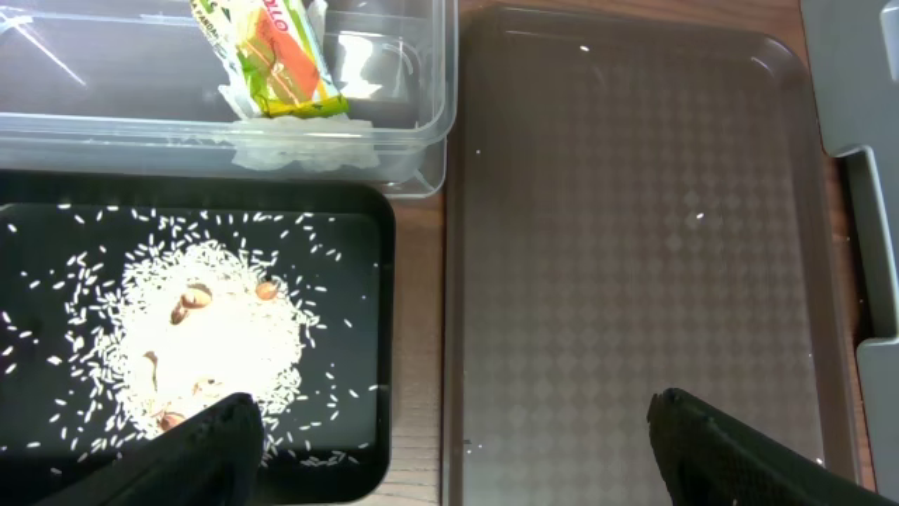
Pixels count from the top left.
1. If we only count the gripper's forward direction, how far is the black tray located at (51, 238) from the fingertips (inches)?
About 7.7 in.
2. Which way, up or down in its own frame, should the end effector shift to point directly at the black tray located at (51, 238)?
Shift down.
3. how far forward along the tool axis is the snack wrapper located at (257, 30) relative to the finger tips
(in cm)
Roughly 20.8 cm ahead of the tips.
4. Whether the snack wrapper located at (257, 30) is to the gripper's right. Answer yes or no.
No
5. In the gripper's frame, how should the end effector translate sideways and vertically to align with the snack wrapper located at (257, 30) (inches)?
Move 4.2 in left and 2.9 in up.
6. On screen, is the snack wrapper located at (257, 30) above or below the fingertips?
The snack wrapper located at (257, 30) appears above the fingertips in the image.
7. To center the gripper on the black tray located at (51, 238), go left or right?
For the black tray located at (51, 238), it's left.
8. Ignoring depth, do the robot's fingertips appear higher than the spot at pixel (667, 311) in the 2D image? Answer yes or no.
No.
